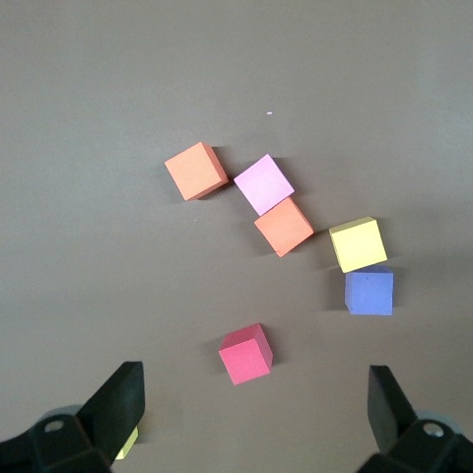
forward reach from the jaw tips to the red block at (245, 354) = 0.391 m
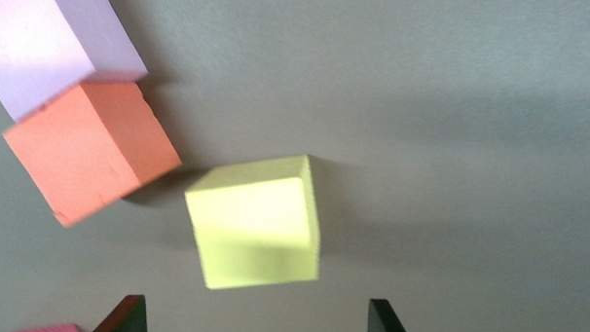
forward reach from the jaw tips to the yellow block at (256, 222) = 0.042 m
